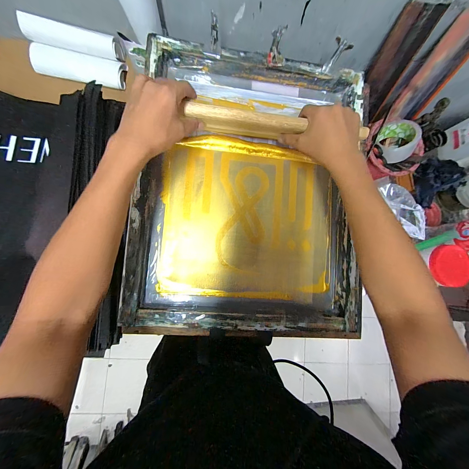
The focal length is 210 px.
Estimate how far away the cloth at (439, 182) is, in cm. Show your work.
Endpoints: (413, 175), (466, 175)
True size ≈ 14.8 cm
Size in the image = 466 - 413 = 53 px
Depth = focal length · true size / size in the image = 210 · 14.8 / 53 = 58.6 cm
